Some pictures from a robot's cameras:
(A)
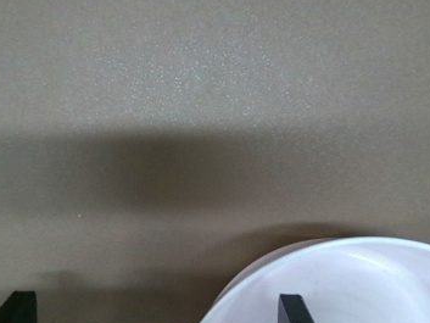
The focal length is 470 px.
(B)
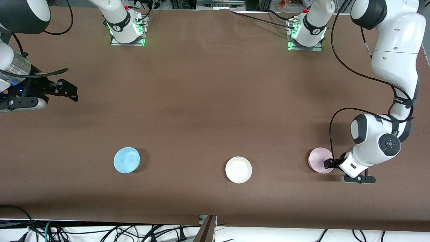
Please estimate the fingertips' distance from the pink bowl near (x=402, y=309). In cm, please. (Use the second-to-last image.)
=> about 9.2 centimetres
